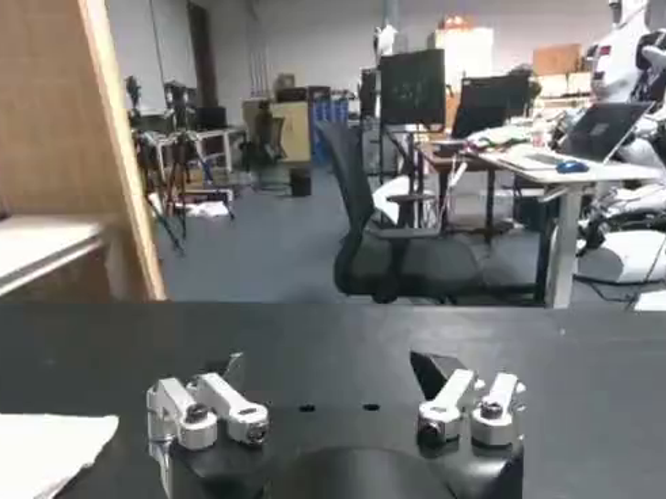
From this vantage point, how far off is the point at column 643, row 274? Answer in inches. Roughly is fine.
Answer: The depth is 100 in.
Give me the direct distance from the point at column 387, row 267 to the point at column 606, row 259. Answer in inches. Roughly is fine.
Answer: About 65 in.
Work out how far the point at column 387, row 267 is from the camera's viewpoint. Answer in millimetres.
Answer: Around 1585 mm.
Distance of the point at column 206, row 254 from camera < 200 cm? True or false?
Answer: false
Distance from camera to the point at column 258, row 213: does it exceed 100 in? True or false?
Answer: true
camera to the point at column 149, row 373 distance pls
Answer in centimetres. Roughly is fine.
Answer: The depth is 46 cm.
